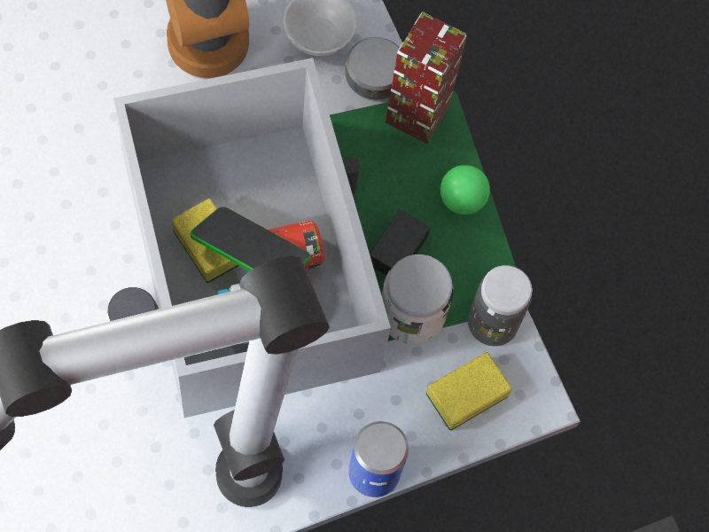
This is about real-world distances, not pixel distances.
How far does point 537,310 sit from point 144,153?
1.057m

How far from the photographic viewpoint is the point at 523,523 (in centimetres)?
276.7

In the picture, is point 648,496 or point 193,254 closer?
point 193,254

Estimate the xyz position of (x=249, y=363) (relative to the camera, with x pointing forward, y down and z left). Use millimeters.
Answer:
(1554, 97, 105)

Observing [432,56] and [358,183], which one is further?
[358,183]

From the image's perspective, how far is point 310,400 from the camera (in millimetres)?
2011

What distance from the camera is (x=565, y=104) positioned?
10.145 ft

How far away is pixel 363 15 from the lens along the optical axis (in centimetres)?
223.3

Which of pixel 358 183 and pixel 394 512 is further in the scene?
pixel 394 512

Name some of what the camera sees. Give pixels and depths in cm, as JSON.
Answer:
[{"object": "can", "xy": [371, 67], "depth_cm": 216.1}, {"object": "ball", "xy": [464, 190], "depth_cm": 206.6}]

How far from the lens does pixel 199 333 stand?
4.671ft

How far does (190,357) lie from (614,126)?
1.345m

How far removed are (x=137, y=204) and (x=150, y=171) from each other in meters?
0.189

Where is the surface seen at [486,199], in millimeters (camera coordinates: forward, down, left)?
(2089, -90, -178)

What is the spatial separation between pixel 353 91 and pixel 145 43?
300 mm

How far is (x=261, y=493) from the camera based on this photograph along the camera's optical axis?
6.317ft

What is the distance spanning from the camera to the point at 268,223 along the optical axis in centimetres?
209.8

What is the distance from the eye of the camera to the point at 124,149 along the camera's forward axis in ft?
6.513
